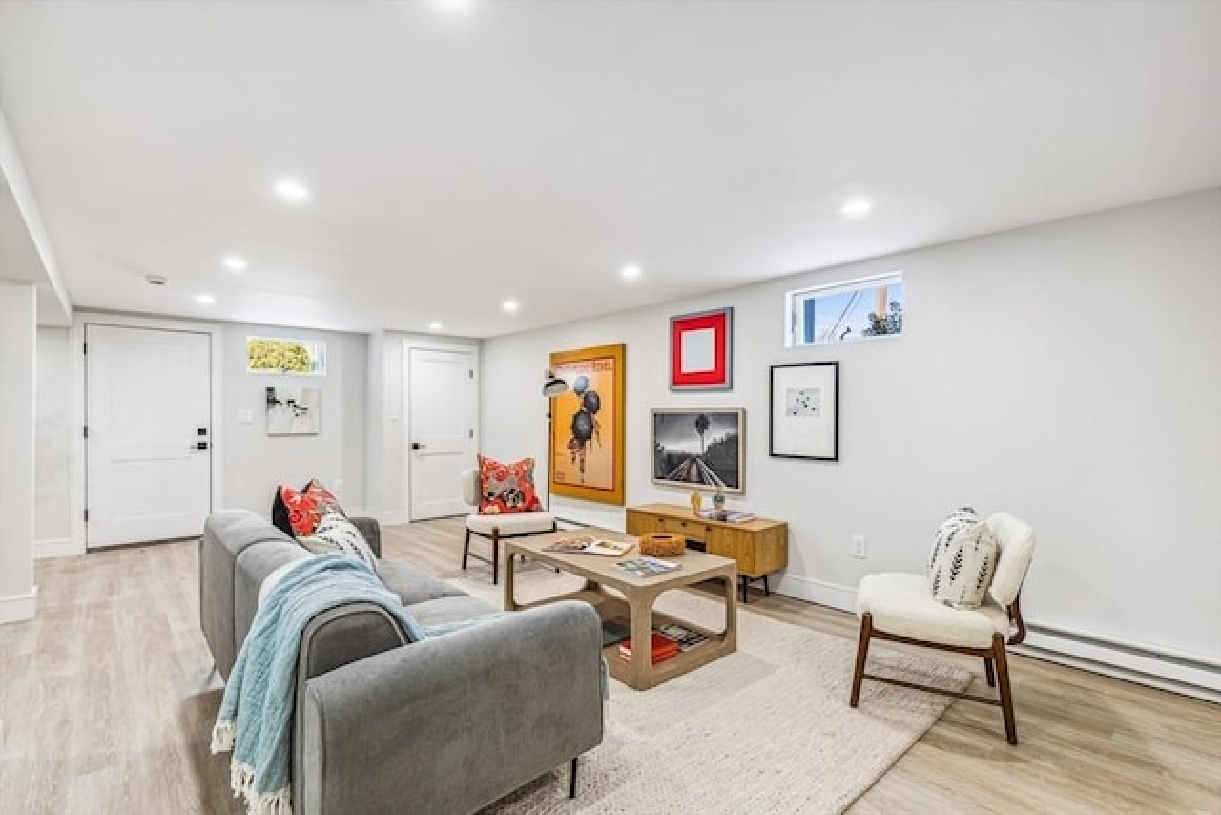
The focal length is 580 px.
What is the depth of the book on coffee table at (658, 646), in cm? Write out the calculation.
Endpoints: (620, 655), (678, 643)
Actual size ≈ 29.3 cm
Size in the image = √((678 - 620)² + (655 - 643)²) = 59 px
Distance from the camera = focal length · actual size / size in the image = 580 · 29.3 / 59 = 288.0 cm
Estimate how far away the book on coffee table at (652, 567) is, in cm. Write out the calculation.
Endpoints: (616, 566), (680, 566)
Actual size ≈ 32.1 cm
Size in the image = 680 - 616 = 64 px
Distance from the camera = focal length · actual size / size in the image = 580 · 32.1 / 64 = 290.9 cm
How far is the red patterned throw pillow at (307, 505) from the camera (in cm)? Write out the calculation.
Endpoints: (271, 513), (344, 514)
Actual size ≈ 35.0 cm
Size in the image = √((344 - 271)² + (514 - 513)²) = 73 px
Distance from the camera = focal length · actual size / size in the image = 580 · 35.0 / 73 = 278.1 cm
